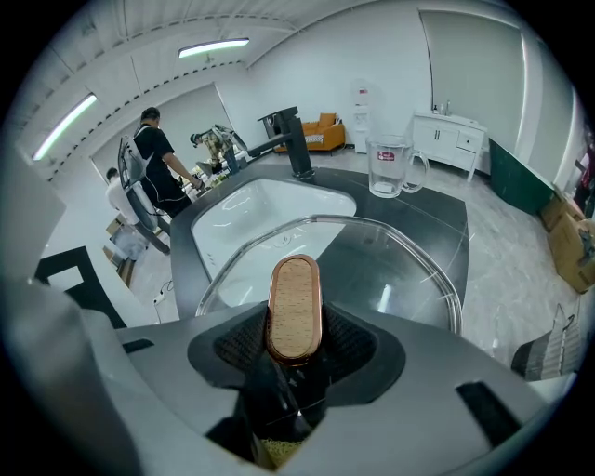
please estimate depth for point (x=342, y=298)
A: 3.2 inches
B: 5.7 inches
B
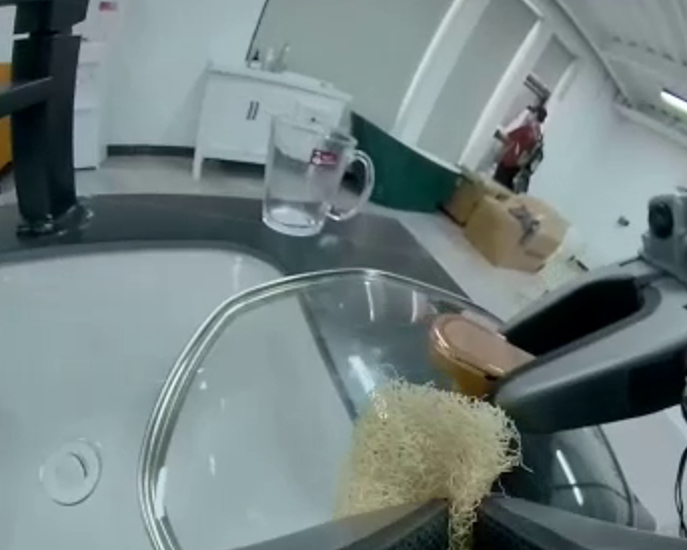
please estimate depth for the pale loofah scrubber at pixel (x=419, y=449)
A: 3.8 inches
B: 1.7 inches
A
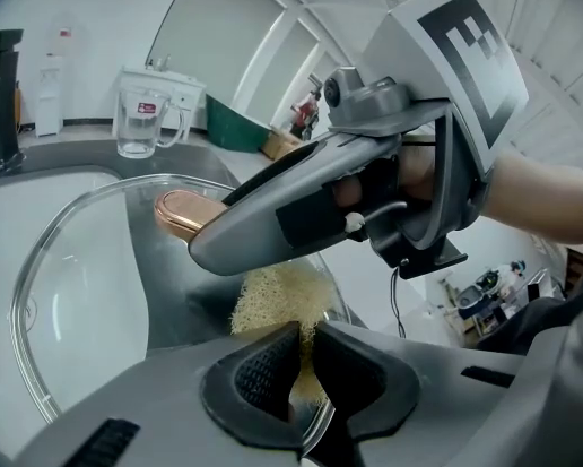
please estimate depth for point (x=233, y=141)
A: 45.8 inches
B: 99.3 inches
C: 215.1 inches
B
